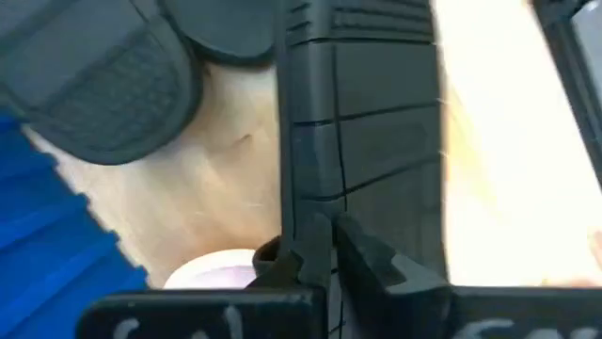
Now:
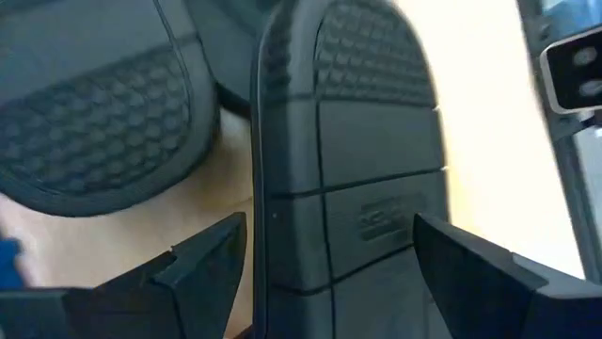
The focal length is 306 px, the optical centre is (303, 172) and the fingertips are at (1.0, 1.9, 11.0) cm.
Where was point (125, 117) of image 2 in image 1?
[130, 89]
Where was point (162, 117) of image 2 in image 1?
[154, 84]
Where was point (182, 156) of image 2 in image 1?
[176, 110]
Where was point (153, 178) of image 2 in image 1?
[162, 130]
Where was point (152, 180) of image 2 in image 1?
[160, 131]
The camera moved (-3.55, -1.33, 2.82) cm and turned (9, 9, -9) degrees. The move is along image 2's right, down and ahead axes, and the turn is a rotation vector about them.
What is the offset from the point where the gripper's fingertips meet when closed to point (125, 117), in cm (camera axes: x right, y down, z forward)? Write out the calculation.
Same point in image 1: (130, 89)
Lens distortion: small
Corrected for the turn = (130, 89) rotated by (-9, -9, 9) degrees = (82, 102)
Disparity in x = 82 − 125 = -43 px
Pixels from centre = 82 − 303 = -221 px
Depth = (focal length × move right − pixels from centre × move ahead) / disparity = (306 × (-3.55) − (-221) × 2.82) / (-43) = (-1086.3 − (-623.22)) / (-43) = -463.08 / (-43) = 10.8 cm
Right of the camera = (x − centre x) × depth / focal length = (125 − 303) × 10.8 / 306 = -6.3 cm
Down from the camera = (y − centre y) × depth / focal length = (117 − 172) × 10.8 / 306 = -1.9 cm
From the fingertips = (right, down, depth) − fingertips = (-6.3, -1.9, 10.8) − (1.0, 1.9, 11.0) = (-7.3, -3.8, -0.2) cm
Would the fingertips close on that exact spot? no
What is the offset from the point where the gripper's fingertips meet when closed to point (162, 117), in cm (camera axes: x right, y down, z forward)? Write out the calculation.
Same point in image 1: (154, 84)
Lens distortion: small
Corrected for the turn = (154, 84) rotated by (-9, -9, 9) degrees = (110, 102)
Disparity in x = 110 − 162 = -52 px
Pixels from centre = 110 − 303 = -193 px
Depth = (focal length × move right − pixels from centre × move ahead) / disparity = (306 × (-3.55) − (-193) × 2.82) / (-52) = (-1086.3 − (-544.26)) / (-52) = -542.04 / (-52) = 10.4 cm
Right of the camera = (x − centre x) × depth / focal length = (162 − 303) × 10.4 / 306 = -4.8 cm
Down from the camera = (y − centre y) × depth / focal length = (117 − 172) × 10.4 / 306 = -1.9 cm
From the fingertips = (right, down, depth) − fingertips = (-4.8, -1.9, 10.4) − (1.0, 1.9, 11.0) = (-5.8, -3.8, -0.6) cm
Would the fingertips close on that exact spot? no
